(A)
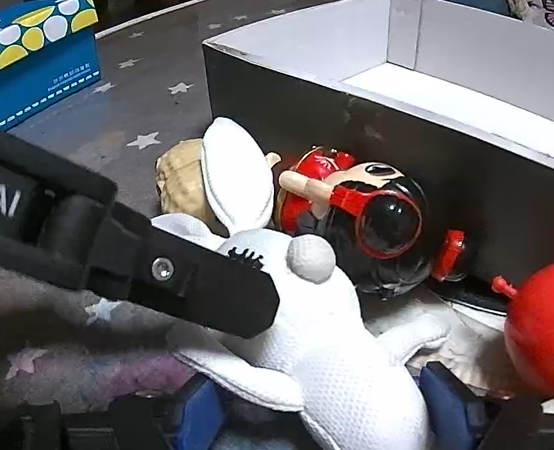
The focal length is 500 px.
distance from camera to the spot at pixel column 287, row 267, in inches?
Around 6.2 inches
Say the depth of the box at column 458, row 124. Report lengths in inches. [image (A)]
Around 7.2 inches
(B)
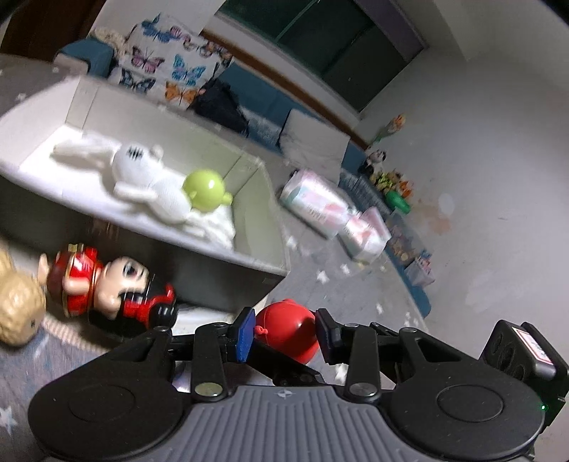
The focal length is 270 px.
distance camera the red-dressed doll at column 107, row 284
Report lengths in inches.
Around 4.9 inches
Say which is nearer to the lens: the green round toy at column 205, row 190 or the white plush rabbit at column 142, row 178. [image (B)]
The white plush rabbit
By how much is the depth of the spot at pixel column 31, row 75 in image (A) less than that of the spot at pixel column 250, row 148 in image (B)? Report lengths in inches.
6.2 inches
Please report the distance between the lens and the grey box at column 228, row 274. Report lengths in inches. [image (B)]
Around 7.7 inches
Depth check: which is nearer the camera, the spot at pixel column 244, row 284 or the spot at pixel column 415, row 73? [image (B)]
The spot at pixel column 244, row 284
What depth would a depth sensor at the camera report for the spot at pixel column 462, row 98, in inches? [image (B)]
Around 72.6 inches
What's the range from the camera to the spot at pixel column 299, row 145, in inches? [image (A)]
Around 10.2 inches
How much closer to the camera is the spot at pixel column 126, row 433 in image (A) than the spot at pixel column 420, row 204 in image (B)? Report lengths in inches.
79.7 inches
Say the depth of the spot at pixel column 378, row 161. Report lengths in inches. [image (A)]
Around 8.6 inches
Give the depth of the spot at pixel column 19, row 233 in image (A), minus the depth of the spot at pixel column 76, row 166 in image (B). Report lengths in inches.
-5.1 inches
